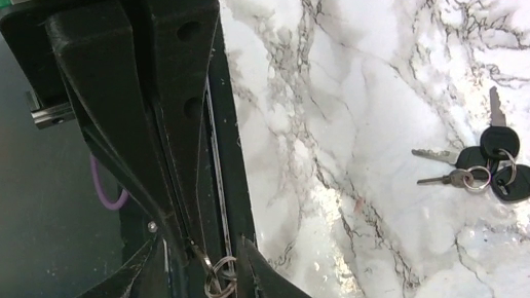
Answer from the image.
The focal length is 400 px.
Q: lateral delta fingertips to the silver key at (458, 177)
A: Right by 170 millimetres
Q: Please tell me the depth of the silver key at (458, 177) as seen from the camera.
A: 269 millimetres
